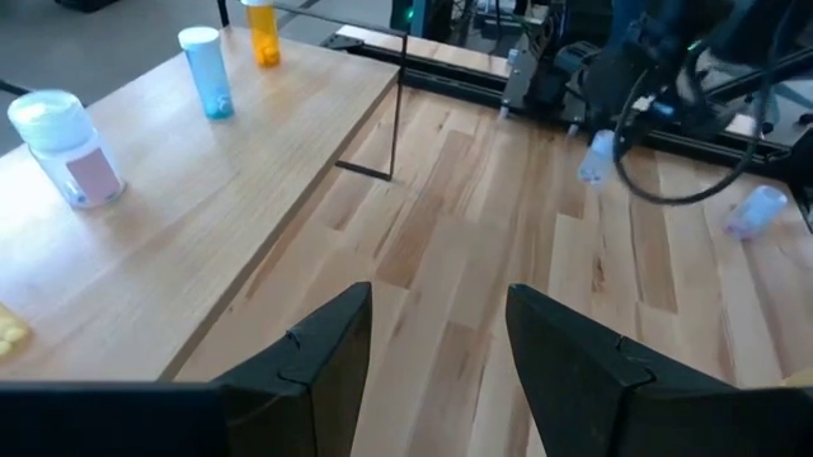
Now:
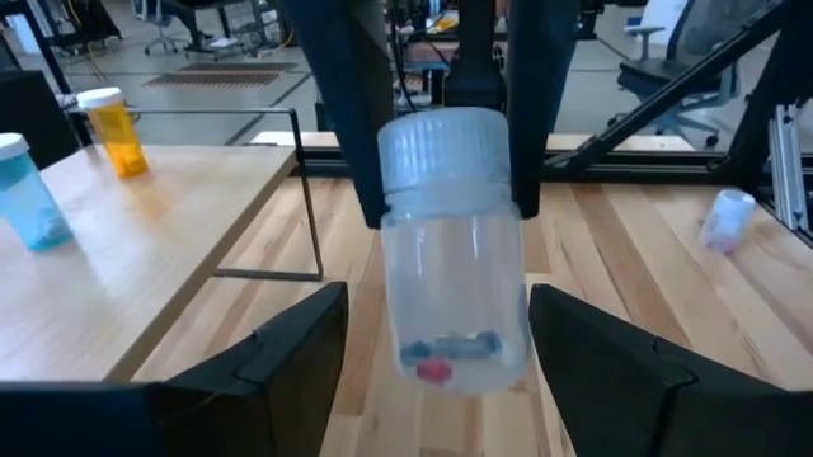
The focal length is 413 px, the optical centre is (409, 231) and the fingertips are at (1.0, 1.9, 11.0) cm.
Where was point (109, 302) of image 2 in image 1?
[267, 175]
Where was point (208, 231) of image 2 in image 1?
[332, 133]
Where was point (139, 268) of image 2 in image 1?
[286, 151]
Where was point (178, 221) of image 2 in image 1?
[308, 117]
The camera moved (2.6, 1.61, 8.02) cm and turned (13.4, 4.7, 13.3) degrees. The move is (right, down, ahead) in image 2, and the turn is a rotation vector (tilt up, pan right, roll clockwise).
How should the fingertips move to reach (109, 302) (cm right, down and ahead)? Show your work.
Match in image 1: (267, 175)
Lens distortion: small
Without the rotation = (267, 175) rotated by (-13.4, -4.7, -13.3) degrees = (229, 311)
Disparity in x = 229 − 109 = 120 px
Pixels from centre = 229 − 409 = -180 px
Depth = (focal length × move right − pixels from centre × move ahead) ÷ disparity = (413 × 2.6 − (-180) × 8.02) ÷ 120 = (1073.8 − (-1443.6)) ÷ 120 = 2517.4 ÷ 120 = 21.0 cm
Right of the camera ≈ -15.5 cm
Down from the camera ≈ 3.6 cm
Offset = (right, down, depth) − fingertips = (-15.5, 3.6, 21.0) − (1.0, 1.9, 11.0) = (-16.5, 1.7, 10.0) cm
Would closing now pinch that exact spot? no
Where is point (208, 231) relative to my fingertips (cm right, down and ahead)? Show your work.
Match in image 1: (332, 133)
Lens distortion: small
Without the rotation = (332, 133) rotated by (-13.4, -4.7, -13.3) degrees = (289, 254)
Disparity in x = 289 − 208 = 81 px
Pixels from centre = 289 − 409 = -120 px
Depth = (focal length × move right − pixels from centre × move ahead) ÷ disparity = (413 × 2.6 − (-120) × 8.02) ÷ 81 = (1073.8 − (-962.4)) ÷ 81 = 2036.2 ÷ 81 = 25.1 cm
Right of the camera = (x − centre x) × depth ÷ focal length = (208 − 409) × 25.1 ÷ 413 = -12.2 cm
Down from the camera = (y − centre y) × depth ÷ focal length = (231 − 231) × 25.1 ÷ 413 = 0.0 cm
Offset = (right, down, depth) − fingertips = (-12.2, 0.0, 25.1) − (1.0, 1.9, 11.0) = (-13.2, -1.9, 14.1) cm
Would closing now pinch that exact spot? no
